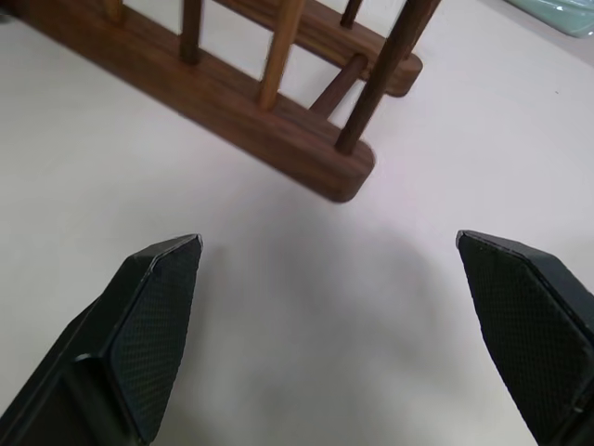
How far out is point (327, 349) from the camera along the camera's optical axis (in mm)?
115

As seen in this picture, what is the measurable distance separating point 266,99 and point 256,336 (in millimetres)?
89

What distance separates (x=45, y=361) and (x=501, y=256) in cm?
9.0

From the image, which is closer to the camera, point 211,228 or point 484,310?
point 484,310

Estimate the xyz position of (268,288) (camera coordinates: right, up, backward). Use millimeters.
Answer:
(-8, -22, -123)

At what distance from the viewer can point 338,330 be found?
0.120 metres

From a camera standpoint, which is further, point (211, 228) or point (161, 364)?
point (211, 228)

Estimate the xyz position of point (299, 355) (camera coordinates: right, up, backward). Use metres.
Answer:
(0.002, -0.041, -0.112)

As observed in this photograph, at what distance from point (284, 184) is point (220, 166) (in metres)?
0.027

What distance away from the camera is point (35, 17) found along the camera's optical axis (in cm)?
15.9

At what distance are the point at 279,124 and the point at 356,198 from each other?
0.046m

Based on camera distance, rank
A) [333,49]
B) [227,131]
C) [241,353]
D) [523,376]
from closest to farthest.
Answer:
1. [523,376]
2. [241,353]
3. [227,131]
4. [333,49]

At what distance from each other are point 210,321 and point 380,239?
75 millimetres

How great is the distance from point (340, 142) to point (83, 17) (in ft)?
0.386

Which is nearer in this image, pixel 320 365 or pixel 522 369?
pixel 522 369

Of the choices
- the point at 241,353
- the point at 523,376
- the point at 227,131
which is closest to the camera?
the point at 523,376

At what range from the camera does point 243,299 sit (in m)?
0.118

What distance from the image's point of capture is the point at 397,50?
111 mm

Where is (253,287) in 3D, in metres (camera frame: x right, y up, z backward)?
(-0.012, -0.021, -0.121)

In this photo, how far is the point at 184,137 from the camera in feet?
0.514

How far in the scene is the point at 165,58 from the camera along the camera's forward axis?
5.90 inches

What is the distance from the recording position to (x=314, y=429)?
0.101m

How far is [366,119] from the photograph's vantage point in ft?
0.426
